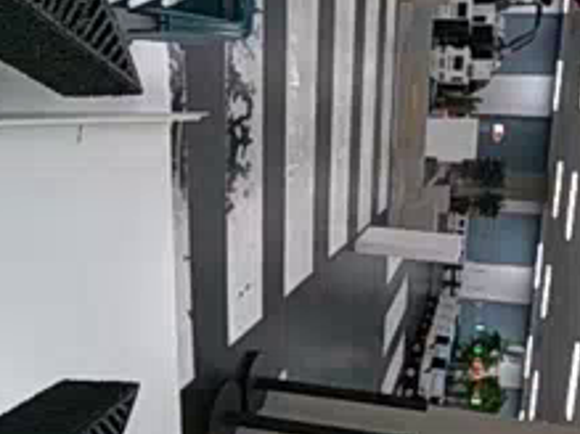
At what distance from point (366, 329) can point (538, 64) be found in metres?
8.718

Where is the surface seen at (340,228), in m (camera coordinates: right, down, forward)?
(0.398, 0.095, 4.468)

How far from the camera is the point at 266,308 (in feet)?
10.018

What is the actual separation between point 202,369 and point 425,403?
1088 millimetres

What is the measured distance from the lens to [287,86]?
3.099 meters

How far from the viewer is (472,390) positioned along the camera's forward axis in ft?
32.905

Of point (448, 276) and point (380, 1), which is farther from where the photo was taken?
point (448, 276)

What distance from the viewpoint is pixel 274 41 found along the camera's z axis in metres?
2.892

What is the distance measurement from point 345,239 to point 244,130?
2.172m

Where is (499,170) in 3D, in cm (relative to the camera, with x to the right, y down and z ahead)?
(467.8, -103.7, 1251.4)

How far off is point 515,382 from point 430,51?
25.949 feet

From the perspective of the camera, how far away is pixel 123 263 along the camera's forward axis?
560 millimetres

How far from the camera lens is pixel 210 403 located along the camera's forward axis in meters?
2.488

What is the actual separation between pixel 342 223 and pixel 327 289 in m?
0.590

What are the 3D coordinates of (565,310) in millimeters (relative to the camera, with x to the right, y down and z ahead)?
(4782, 1635, 9522)

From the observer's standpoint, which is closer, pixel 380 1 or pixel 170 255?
pixel 170 255

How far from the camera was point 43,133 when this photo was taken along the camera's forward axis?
45.7 cm

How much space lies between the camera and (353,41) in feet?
14.369

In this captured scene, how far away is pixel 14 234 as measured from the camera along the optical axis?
43.5 centimetres

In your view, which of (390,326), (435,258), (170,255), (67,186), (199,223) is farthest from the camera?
(390,326)

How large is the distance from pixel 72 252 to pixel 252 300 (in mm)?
2395

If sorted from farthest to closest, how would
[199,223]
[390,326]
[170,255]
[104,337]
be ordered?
[390,326], [199,223], [170,255], [104,337]

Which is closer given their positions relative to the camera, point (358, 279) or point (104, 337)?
point (104, 337)
